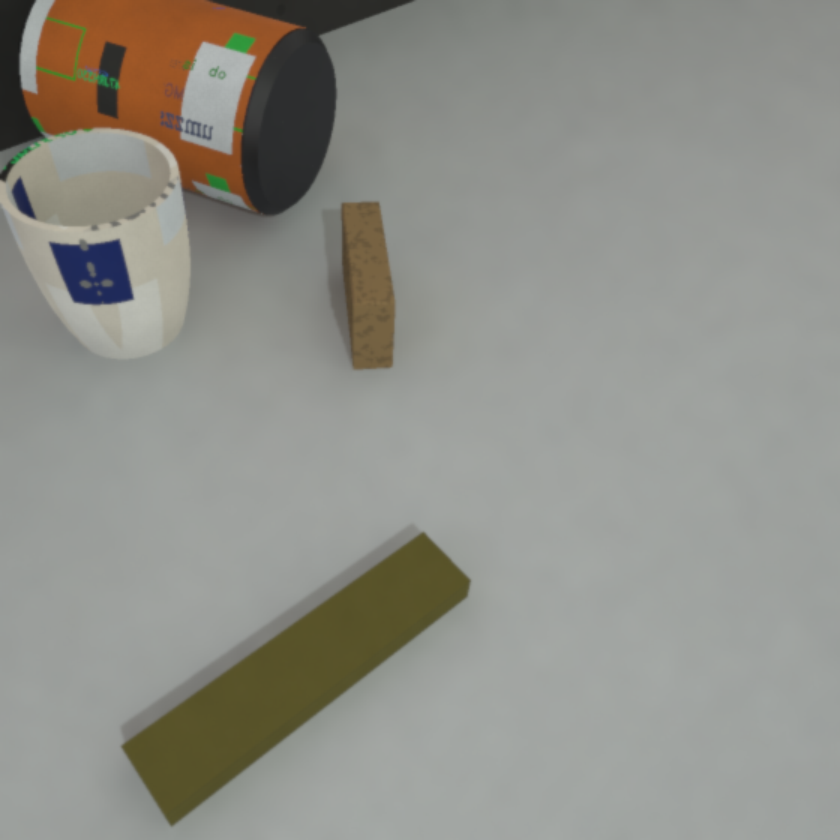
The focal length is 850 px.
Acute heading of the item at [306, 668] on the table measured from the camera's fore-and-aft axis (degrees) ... 45
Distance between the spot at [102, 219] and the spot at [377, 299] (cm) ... 11.0
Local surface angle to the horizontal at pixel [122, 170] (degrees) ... 89
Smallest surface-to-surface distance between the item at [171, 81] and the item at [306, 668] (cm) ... 15.8
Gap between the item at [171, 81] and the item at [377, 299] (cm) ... 3.4
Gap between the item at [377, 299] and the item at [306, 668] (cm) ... 7.7
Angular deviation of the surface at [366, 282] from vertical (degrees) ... 90
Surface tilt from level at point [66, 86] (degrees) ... 70
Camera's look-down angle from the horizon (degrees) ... 51
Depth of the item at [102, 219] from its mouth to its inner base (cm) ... 5.5
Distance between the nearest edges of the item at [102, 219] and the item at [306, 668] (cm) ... 11.9
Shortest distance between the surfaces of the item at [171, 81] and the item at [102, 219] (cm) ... 3.0
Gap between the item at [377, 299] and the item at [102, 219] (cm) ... 5.5
